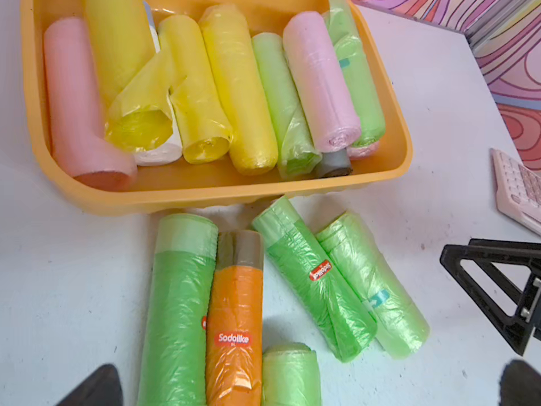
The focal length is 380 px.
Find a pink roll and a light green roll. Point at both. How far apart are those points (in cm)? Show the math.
Pink roll: at (311, 53), depth ≈ 37.7 cm
Light green roll: at (345, 239), depth ≈ 36.4 cm
Offset in the image plane ≈ 17.2 cm
Depth offset = 37.7 - 36.4 = 1.3 cm
Straight-line distance = sqrt(offset in the image plane^2 + depth offset^2) = sqrt(17.2^2 + 1.3^2) = 17.2 cm
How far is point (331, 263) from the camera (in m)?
0.36
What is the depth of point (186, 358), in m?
0.26
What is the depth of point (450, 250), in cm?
29.5
